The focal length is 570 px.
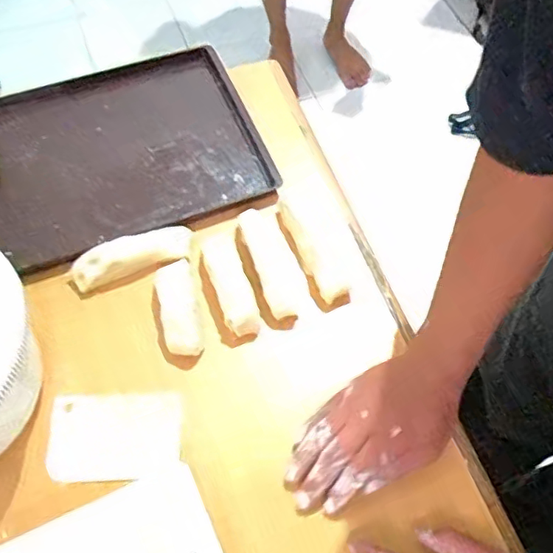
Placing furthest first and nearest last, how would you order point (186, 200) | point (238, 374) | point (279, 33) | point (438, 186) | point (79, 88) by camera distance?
point (438, 186), point (279, 33), point (79, 88), point (186, 200), point (238, 374)

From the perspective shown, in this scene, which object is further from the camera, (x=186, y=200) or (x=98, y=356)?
(x=186, y=200)

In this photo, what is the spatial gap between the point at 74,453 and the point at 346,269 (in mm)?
306

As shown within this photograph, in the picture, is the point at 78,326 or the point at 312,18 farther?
the point at 312,18

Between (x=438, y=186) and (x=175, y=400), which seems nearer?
(x=175, y=400)

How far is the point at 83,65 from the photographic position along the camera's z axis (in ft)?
8.20

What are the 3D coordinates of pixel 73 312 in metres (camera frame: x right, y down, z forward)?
(-0.202, 0.036, 0.571)

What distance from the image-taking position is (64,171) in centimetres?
64.7

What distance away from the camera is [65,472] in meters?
0.48

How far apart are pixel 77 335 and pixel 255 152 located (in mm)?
284

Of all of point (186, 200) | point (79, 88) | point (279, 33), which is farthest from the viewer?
point (279, 33)

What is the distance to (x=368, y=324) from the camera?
569 millimetres

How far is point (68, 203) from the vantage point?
2.070 ft

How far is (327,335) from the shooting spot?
1.856 ft

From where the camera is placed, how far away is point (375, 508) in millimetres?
490

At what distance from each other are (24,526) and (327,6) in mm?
1747

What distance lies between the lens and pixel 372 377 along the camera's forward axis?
49.5cm

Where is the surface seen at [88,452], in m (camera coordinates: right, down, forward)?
(-0.163, 0.152, 0.496)

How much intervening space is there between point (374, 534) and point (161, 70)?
0.57 m

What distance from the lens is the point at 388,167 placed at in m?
1.92

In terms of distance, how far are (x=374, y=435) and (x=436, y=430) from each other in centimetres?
5.3

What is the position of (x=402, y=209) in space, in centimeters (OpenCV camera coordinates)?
(43.9, -23.4, 199.1)

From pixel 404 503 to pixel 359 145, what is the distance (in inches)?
58.35
